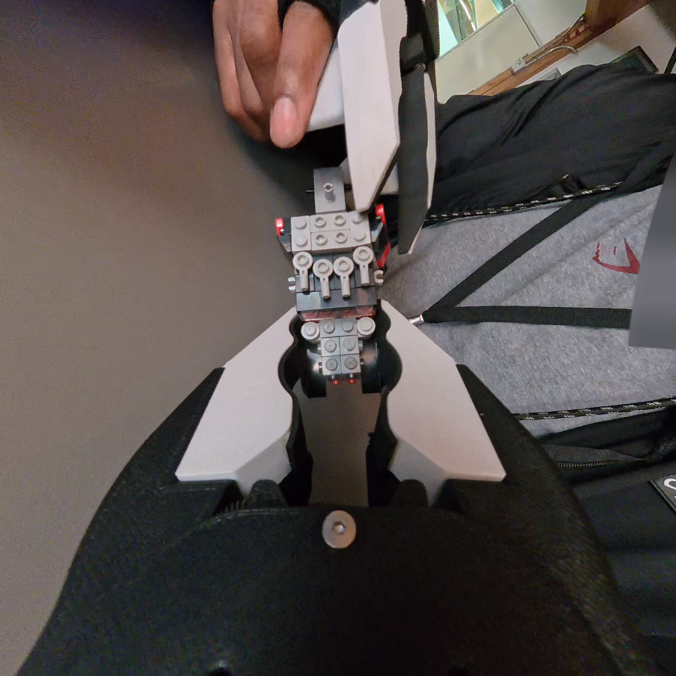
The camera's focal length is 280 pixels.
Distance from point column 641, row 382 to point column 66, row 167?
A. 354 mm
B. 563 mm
A
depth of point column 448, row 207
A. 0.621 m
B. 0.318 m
B
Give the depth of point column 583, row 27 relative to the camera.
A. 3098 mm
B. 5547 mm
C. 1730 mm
A
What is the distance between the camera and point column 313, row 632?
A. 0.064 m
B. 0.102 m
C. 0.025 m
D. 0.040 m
D
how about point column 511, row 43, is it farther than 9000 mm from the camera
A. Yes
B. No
B
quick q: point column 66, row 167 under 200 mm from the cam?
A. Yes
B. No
A
